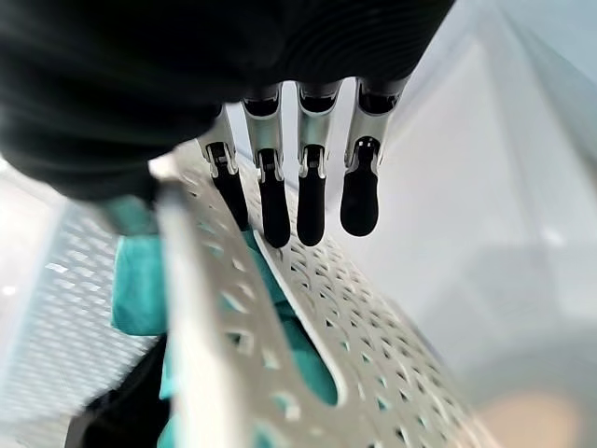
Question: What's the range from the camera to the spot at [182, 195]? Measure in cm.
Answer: 8.4 centimetres

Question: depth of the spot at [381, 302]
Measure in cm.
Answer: 17.0 centimetres

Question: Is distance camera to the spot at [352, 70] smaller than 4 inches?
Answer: yes

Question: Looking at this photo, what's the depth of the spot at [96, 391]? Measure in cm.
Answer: 23.1 centimetres

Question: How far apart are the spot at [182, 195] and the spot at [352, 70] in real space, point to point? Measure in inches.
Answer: 2.2 inches

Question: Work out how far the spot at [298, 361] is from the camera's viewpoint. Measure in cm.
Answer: 9.4 centimetres

